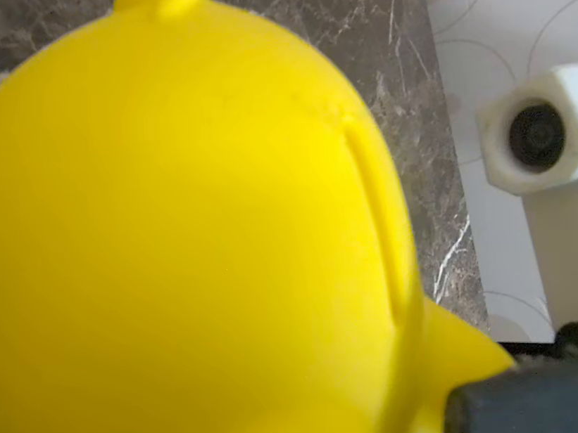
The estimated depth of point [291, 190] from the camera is 3.1 inches.
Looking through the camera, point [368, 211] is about 3.4 inches away.
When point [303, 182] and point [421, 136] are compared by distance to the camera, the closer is point [303, 182].
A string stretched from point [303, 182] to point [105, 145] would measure 1.3 inches.
